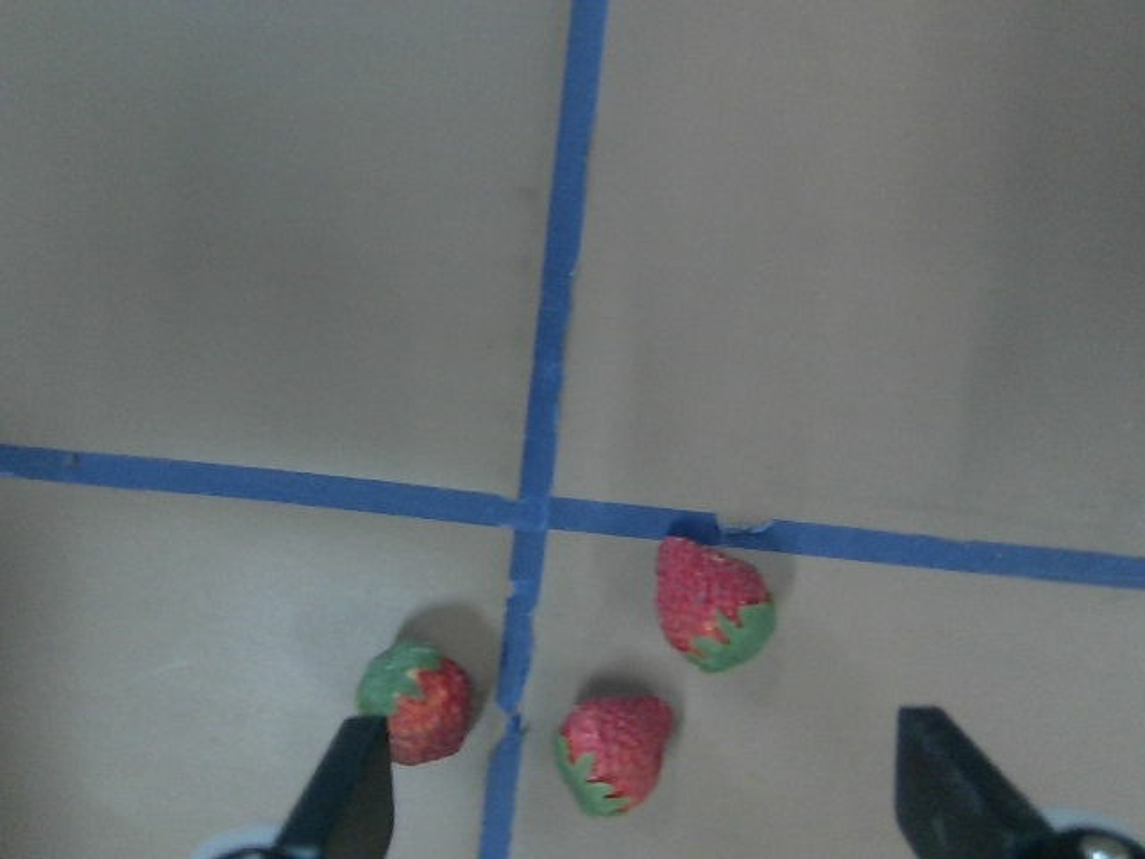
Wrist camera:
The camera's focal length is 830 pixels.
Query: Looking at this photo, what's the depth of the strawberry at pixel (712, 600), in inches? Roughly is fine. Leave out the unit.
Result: 9
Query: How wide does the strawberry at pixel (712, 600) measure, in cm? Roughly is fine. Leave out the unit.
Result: 3
